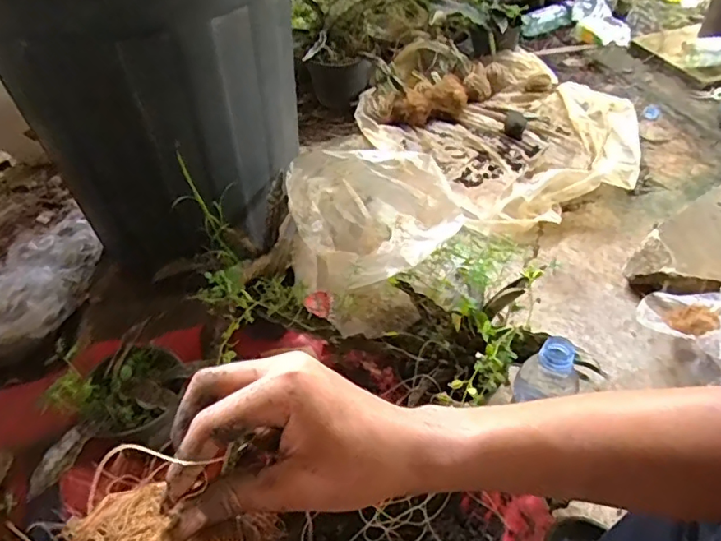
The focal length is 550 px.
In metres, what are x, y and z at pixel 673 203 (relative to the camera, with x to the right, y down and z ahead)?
(0.618, -0.132, 1.082)

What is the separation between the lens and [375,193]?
2.677 feet

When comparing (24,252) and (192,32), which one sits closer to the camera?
(192,32)

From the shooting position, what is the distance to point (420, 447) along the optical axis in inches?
10.41

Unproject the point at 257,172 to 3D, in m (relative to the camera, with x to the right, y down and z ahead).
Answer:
(-0.161, -0.154, 0.860)

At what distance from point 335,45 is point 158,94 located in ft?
2.562

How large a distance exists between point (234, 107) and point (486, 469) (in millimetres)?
634

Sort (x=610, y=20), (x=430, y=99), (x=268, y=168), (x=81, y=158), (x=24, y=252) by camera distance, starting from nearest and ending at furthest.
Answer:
(x=81, y=158) → (x=268, y=168) → (x=24, y=252) → (x=430, y=99) → (x=610, y=20)

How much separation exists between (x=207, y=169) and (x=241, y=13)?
215 millimetres

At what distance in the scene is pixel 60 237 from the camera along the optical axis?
104.2 cm

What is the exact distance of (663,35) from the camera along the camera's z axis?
1.607 metres

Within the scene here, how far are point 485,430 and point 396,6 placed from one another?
136.1 centimetres

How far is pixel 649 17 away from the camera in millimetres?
1707

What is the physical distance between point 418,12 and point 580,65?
499 millimetres

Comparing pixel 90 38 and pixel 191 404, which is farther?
pixel 90 38

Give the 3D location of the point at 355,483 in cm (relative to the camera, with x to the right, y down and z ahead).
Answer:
(-0.2, 9.9, 25.3)

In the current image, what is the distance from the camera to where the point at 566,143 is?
1217 mm

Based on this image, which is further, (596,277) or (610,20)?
(610,20)

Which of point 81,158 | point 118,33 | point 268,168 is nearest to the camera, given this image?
point 118,33

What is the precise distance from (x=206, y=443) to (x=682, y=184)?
1.157m

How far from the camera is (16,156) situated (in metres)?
1.240

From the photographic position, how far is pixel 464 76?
139.7cm

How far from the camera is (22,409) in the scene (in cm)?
79.3
